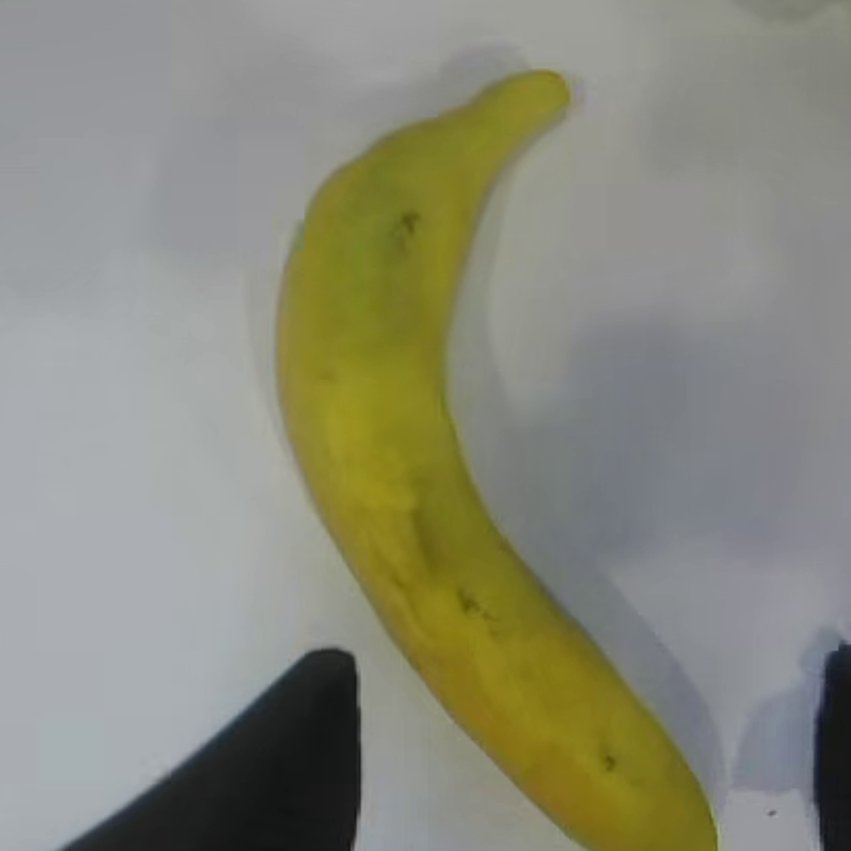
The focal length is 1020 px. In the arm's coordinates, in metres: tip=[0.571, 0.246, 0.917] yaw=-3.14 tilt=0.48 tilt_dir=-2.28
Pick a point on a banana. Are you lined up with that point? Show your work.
Banana: pixel (374, 265)
Going straight down, the gripper lands at: (439, 597)
Offset right in the picture ≈ -0.013 m
Offset up in the picture ≈ 0.068 m
Picture right, in the arm's axes = (cos(yaw), sin(yaw)) = (cos(-3.14), sin(-3.14)) = (-1.000, -0.002)
Picture up, in the arm's axes = (-sin(yaw), cos(yaw)) = (0.002, -1.000)
Move = offset right × picture right + offset up × picture up = -0.013 × (-1.000, -0.002) + 0.068 × (0.002, -1.000) = (0.013, -0.068) m
New position = tip + move = (0.571, 0.246) + (0.013, -0.068) = (0.584, 0.178) m
Length of the move = √(0.013² + (-0.068)²) = 0.069 m
Lined up (within 0.02 m)? 0.069 ≥ 0.02, so no
